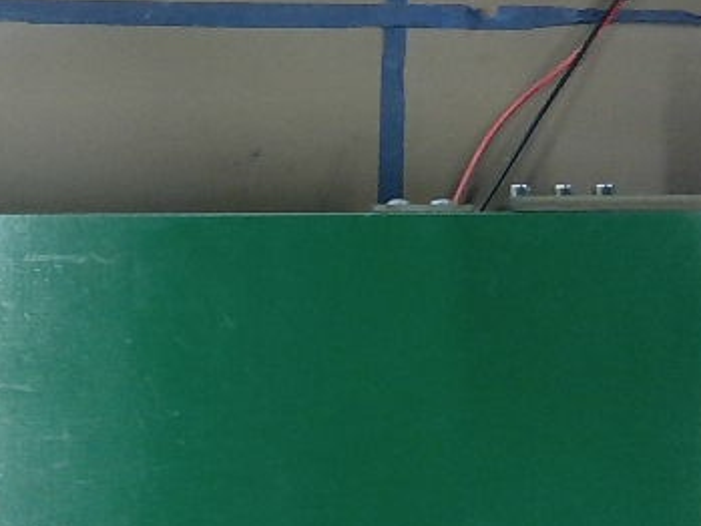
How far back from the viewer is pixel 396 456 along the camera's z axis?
310mm

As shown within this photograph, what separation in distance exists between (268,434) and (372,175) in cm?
12.5

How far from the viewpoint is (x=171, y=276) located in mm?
308

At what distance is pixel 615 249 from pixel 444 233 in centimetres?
5.7

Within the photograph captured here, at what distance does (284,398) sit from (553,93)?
168mm

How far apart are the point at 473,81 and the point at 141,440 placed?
0.197 meters

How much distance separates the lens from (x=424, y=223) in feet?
1.027

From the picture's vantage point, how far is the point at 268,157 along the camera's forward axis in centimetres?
38.1

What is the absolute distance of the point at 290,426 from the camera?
0.308m

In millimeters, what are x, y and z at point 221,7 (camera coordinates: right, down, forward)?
(-52, -104, 384)

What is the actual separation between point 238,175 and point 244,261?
80mm

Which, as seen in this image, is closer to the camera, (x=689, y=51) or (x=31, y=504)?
(x=31, y=504)

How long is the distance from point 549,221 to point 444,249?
0.036 metres

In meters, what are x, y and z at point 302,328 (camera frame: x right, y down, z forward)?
(-0.016, 0.022, 0.310)

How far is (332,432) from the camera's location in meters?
0.309

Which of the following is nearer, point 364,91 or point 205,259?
point 205,259

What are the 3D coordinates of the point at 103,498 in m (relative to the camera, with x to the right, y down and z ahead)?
(-0.082, 0.078, 0.302)

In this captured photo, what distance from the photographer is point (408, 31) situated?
38.8 cm

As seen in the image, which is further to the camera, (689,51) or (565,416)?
(689,51)

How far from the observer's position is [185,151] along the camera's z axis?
0.379 metres

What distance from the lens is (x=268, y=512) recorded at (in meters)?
0.305
